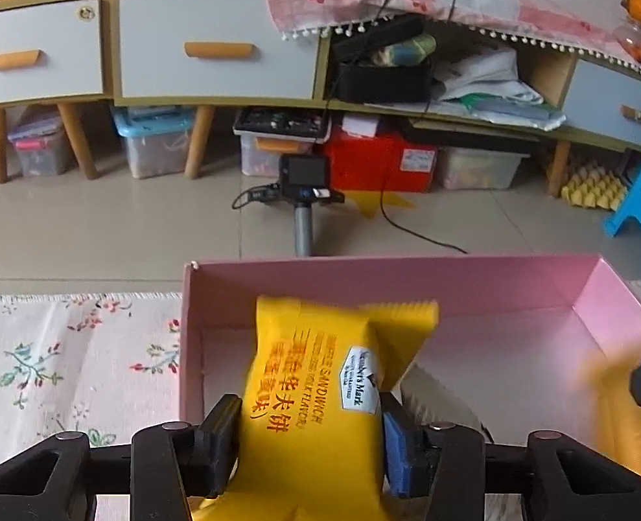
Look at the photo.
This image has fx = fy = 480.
- the point at (331, 30) camera range (centimetres): 80.7
- the point at (279, 91) distance from lens (centimetres): 87.2
- depth reading for the point at (312, 67) (centimetres): 85.0
- measured depth of the point at (230, 391) (centimetres): 21.8
- Euclidean distance the point at (623, 502) to the point at (279, 91) (centimetres): 89.5
